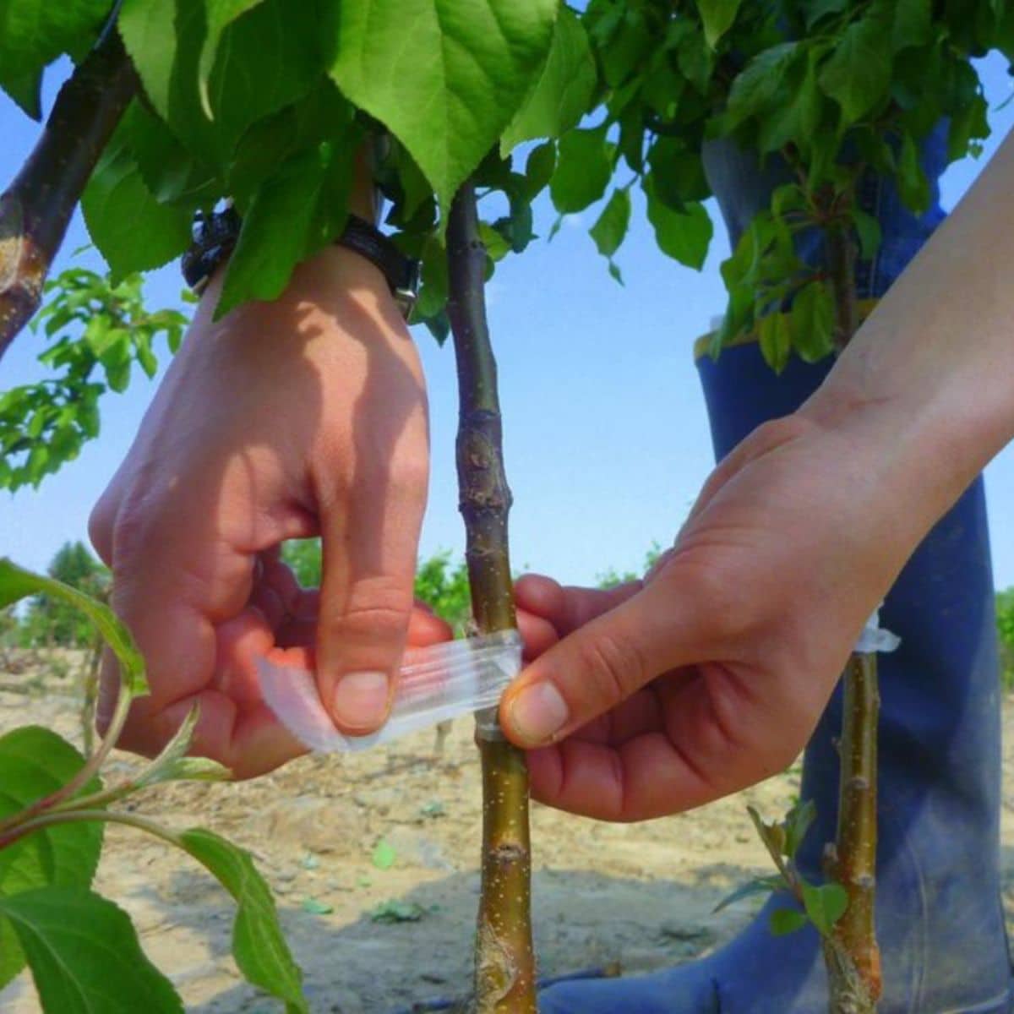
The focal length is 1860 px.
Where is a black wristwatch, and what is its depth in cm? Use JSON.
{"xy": [351, 237], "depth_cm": 52.3}
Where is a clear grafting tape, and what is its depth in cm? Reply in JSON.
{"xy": [414, 691], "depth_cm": 50.0}
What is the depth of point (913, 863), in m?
0.776
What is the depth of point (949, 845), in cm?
78.0
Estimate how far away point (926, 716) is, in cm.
77.5
